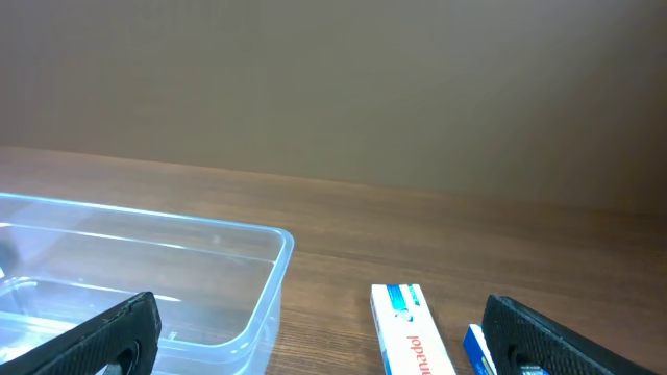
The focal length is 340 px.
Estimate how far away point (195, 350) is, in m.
0.180
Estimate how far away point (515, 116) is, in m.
0.551
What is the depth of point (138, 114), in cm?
63.4
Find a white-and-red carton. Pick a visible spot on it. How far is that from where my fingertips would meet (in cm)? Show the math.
Where the fingertips would meet: pixel (329, 310), depth ~ 9.5 cm
White-and-red carton: pixel (411, 333), depth ~ 30.0 cm
Ahead = object depth - fingertip depth = 30.0 - 9.5 = 20.5 cm
Right of the fingertips ~ 7.2 cm
Down from the fingertips ~ 9.6 cm
Distance = sqrt(ahead**2 + right**2 + down**2) = sqrt(20.5**2 + 7.2**2 + 9.6**2) = 23.8 cm
